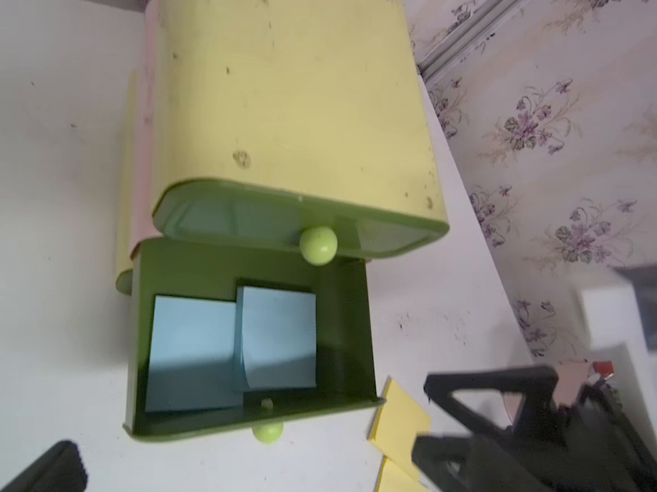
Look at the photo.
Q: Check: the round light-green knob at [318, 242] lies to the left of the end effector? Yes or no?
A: No
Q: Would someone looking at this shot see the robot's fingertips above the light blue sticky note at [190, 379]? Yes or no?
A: No
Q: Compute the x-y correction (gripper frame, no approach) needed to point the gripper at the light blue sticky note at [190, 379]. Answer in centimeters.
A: 7.1 centimeters left / 12.5 centimeters down
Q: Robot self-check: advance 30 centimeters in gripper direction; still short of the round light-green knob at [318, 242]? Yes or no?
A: No
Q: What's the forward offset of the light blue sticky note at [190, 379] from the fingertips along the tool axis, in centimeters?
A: 14.9 centimeters
